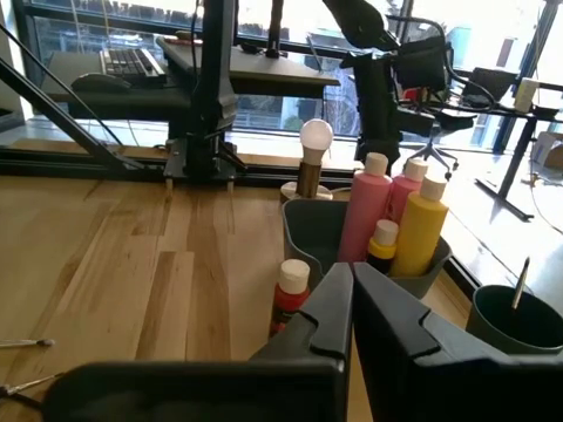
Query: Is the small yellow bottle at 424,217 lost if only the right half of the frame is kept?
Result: no
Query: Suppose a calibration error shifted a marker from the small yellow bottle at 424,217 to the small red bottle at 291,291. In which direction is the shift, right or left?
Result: left
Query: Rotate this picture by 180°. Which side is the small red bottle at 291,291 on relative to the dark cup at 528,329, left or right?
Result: right
